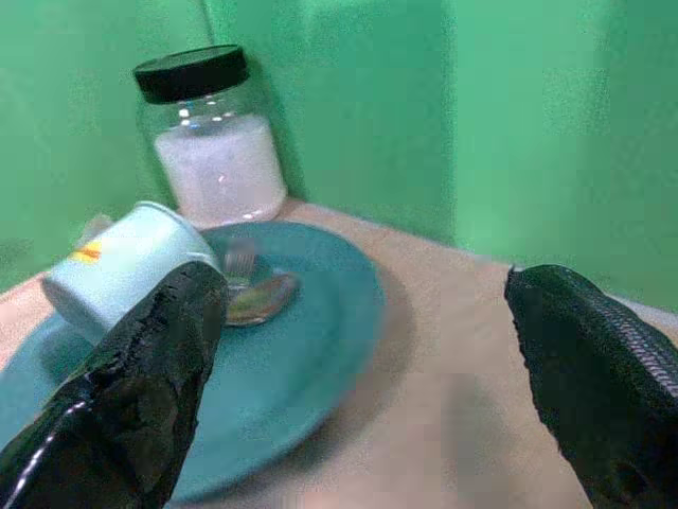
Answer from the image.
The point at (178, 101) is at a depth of 0.324 metres.
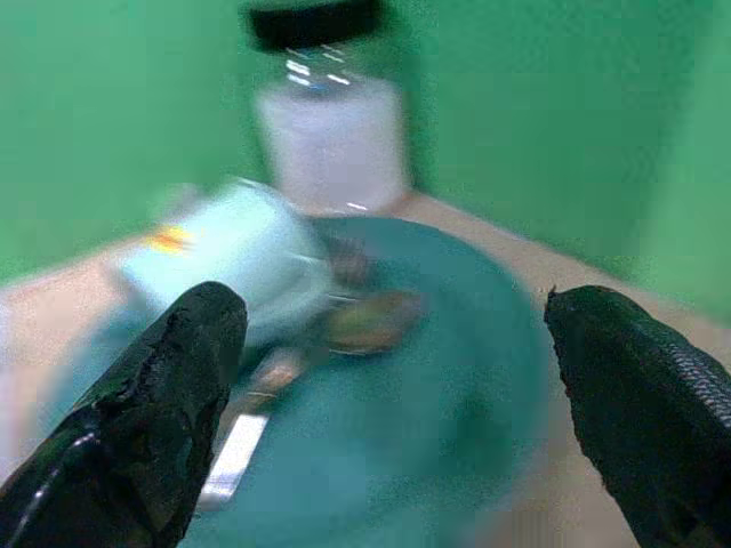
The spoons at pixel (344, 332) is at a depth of 0.227 metres.
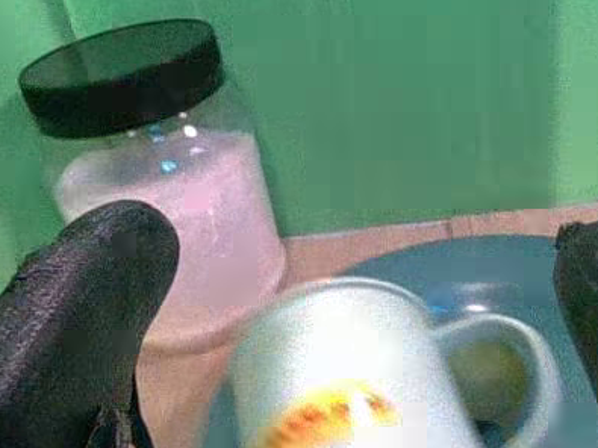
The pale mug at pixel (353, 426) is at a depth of 0.174 metres.
